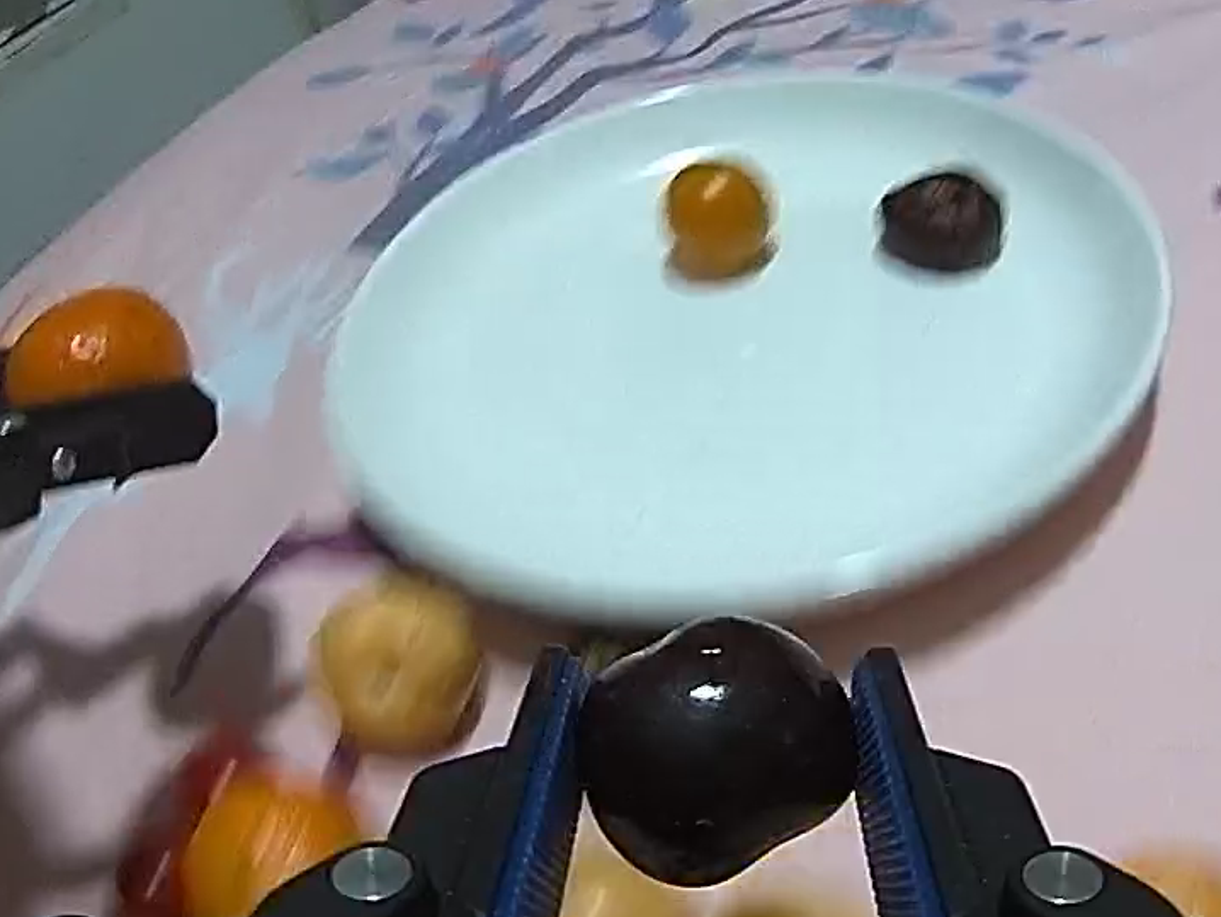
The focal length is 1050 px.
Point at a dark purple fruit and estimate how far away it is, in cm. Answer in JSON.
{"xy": [718, 740], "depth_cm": 10.7}
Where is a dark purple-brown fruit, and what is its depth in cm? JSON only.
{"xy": [946, 227], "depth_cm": 32.9}
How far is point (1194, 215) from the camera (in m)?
0.355
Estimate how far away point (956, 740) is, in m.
0.225
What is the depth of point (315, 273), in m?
0.427
